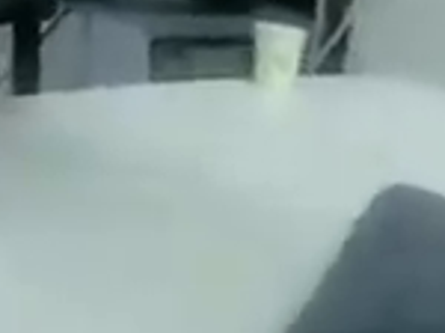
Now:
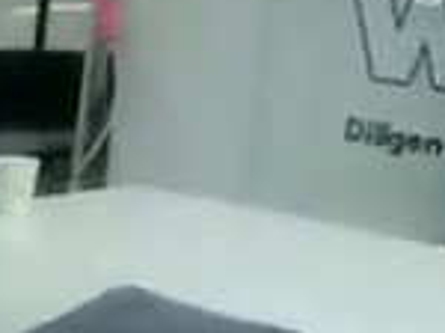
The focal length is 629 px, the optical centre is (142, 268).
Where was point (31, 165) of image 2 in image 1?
[295, 35]
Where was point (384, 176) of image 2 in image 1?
out of view
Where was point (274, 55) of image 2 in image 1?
out of view
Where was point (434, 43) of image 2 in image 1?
out of view
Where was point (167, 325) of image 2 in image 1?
out of view
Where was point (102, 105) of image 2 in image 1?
out of view
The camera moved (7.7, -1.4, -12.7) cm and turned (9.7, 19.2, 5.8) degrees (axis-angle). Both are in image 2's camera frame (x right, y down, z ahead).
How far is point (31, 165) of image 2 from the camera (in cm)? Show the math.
Match in image 1: (295, 35)
Lens distortion: too large to triangulate
Depth ~ 95.5 cm
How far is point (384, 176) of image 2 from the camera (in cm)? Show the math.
Match in image 1: out of view, so can't triangulate
Depth ~ 268.2 cm
